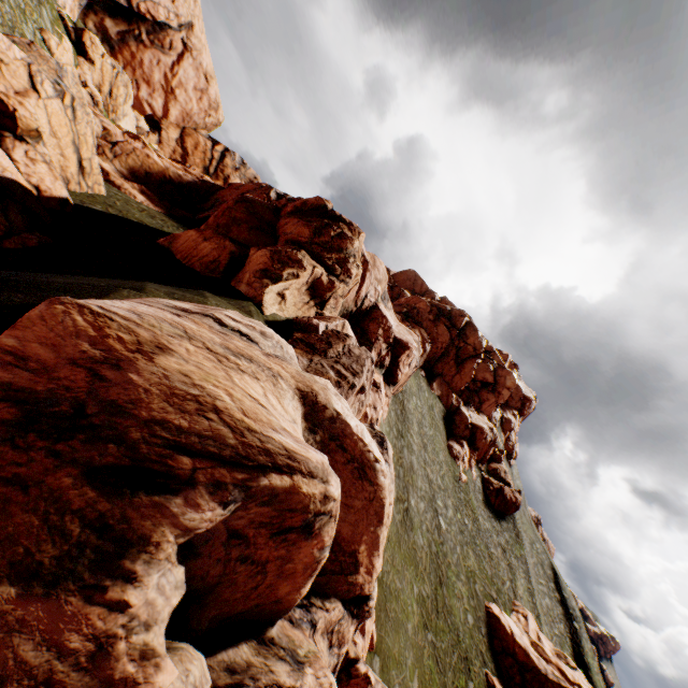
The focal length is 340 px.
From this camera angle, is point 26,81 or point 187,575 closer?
point 187,575

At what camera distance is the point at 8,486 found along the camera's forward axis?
340 cm

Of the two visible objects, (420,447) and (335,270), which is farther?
(420,447)

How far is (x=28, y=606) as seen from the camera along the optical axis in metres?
2.80

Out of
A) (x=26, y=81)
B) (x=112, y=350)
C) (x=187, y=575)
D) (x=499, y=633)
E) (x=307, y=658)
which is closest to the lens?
(x=187, y=575)

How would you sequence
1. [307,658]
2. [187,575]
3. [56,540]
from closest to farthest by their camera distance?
1. [56,540]
2. [187,575]
3. [307,658]

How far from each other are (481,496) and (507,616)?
52.1 feet

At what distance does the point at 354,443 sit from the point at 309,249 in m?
13.0

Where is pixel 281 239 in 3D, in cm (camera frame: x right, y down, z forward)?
(-352, -587, 1925)

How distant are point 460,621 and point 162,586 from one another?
129 ft

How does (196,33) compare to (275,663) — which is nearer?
(275,663)

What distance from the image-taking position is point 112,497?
3.57 m

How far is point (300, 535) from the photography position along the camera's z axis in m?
4.67

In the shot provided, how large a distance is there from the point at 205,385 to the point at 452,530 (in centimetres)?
4254

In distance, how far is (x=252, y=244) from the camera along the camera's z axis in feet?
67.5

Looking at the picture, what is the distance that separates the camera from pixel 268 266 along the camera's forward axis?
15.6 metres

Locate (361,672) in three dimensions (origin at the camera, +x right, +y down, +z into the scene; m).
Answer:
(0.72, 13.37, 14.01)

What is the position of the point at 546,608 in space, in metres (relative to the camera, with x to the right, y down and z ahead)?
(35.09, 45.88, 59.56)

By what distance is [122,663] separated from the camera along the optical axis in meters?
2.78

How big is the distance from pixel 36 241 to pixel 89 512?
59.5ft

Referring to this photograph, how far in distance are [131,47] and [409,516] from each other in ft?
239

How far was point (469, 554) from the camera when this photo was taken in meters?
40.4

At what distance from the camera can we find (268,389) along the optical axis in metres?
6.14
